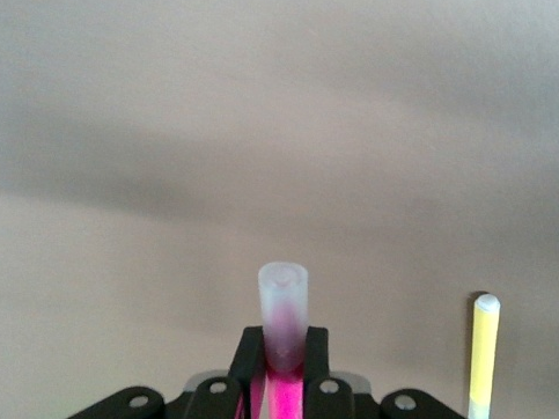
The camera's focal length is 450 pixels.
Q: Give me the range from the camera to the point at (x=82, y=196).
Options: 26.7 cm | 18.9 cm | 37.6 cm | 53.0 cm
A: 26.7 cm
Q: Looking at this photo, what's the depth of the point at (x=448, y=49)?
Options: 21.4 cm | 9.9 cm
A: 21.4 cm
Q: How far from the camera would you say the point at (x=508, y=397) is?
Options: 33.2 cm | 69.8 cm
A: 33.2 cm
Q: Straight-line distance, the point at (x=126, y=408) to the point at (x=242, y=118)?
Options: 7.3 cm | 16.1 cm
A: 16.1 cm
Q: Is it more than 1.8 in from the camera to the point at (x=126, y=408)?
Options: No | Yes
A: Yes
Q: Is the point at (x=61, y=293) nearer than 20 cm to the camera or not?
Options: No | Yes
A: No
